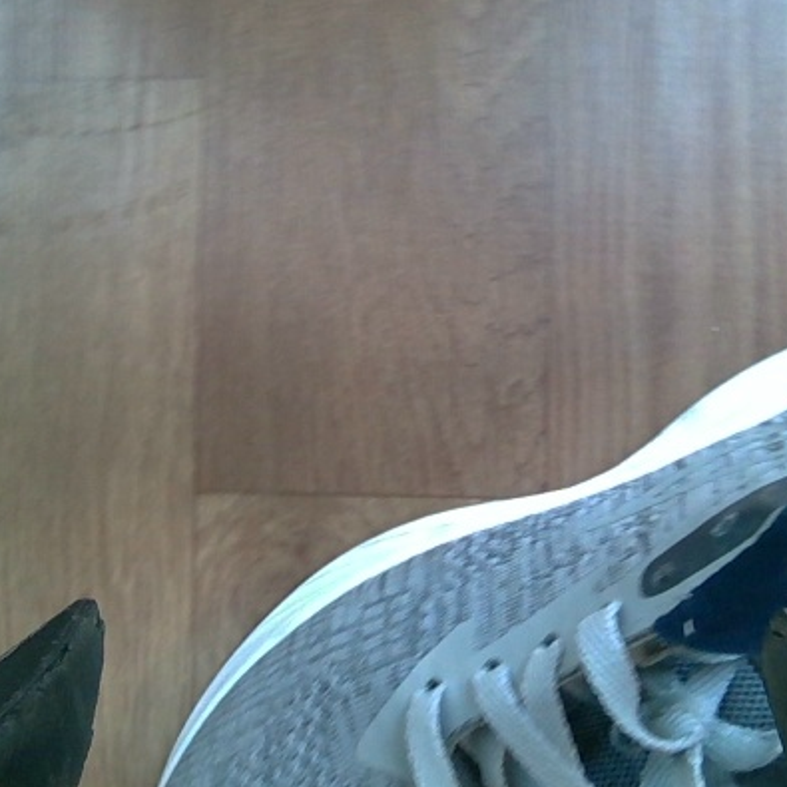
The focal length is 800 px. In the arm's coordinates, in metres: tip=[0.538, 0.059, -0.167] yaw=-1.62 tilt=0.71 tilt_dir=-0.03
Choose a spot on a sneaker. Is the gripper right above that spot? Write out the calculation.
Sneaker: at (503, 706)
Where the gripper would land: (407, 615)
Error right in the image ≈ 0.018 m
Error up in the image ≈ -0.016 m
Image right, in the arm's axes = (cos(yaw), sin(yaw)) = (cos(-1.62), sin(-1.62)) = (-0.049, -0.999)
Image up, in the arm's axes = (-sin(yaw), cos(yaw)) = (0.999, -0.049)
Move = error right × image right + error up × image up = 0.018 × (-0.049, -0.999) + (-0.016) × (0.999, -0.049) = (-0.017, -0.017) m
Goal = tip + move = (0.538, 0.059) + (-0.017, -0.017) = (0.521, 0.042) m
Distance to move = √((-0.017)² + (-0.017)²) = 0.024 m
Lined up (within 0.02 m)? 0.024 ≥ 0.02, so no
